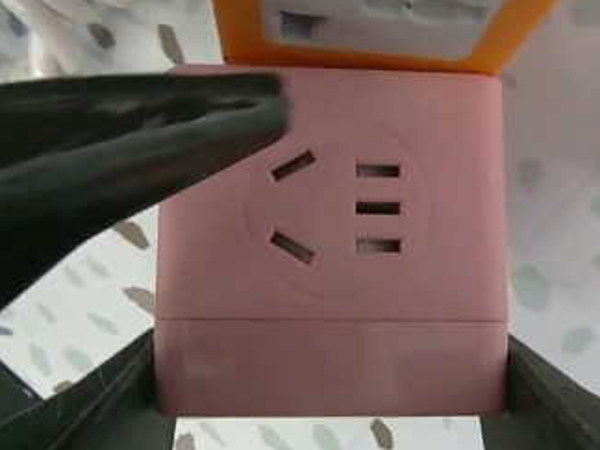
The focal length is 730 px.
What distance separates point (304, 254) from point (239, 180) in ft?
0.054

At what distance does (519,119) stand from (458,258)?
81 mm

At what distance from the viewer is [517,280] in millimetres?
208

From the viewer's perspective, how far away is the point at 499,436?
12.5 cm

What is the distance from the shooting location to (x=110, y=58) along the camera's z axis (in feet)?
0.840

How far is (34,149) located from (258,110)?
2.6 centimetres

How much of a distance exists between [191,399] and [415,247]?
0.045m

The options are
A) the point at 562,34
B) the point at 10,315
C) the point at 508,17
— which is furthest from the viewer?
the point at 10,315

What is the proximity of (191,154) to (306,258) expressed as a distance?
0.048m

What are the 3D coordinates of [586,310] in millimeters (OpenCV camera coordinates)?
(80, 24, 200)

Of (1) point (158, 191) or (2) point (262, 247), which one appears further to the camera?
(2) point (262, 247)

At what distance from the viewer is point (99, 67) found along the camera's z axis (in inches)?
10.27

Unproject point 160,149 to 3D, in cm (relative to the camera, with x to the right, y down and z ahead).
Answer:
(-1.3, -0.7, 7.2)

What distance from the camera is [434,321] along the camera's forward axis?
0.119 metres

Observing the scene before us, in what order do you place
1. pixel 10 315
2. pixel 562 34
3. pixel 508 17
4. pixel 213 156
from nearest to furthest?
1. pixel 213 156
2. pixel 508 17
3. pixel 562 34
4. pixel 10 315

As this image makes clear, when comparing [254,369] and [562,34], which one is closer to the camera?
[254,369]

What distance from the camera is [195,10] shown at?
0.750 ft

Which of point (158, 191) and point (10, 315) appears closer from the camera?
point (158, 191)

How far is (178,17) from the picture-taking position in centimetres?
23.4

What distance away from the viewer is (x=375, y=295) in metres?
0.120

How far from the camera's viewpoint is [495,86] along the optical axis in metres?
0.127

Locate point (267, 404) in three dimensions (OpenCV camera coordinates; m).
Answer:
(-0.005, 0.030, 0.119)

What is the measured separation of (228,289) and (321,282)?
0.015 meters
